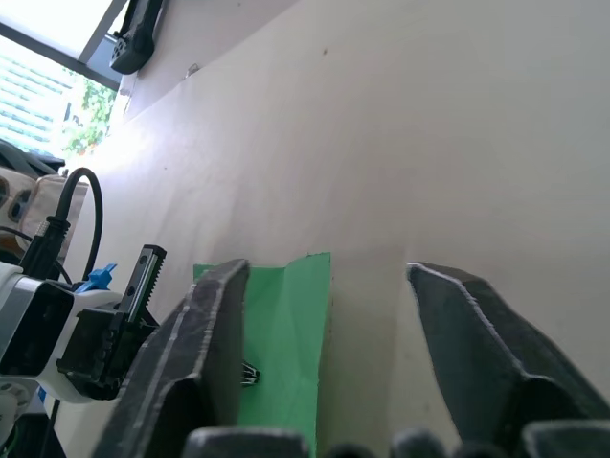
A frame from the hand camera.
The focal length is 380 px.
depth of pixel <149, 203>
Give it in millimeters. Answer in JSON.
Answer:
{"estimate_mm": 410}
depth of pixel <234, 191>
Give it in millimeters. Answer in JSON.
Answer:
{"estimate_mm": 285}
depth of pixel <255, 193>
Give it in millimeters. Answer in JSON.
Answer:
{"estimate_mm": 263}
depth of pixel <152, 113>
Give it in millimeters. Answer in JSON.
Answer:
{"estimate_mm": 507}
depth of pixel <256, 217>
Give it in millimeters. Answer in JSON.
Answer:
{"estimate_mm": 253}
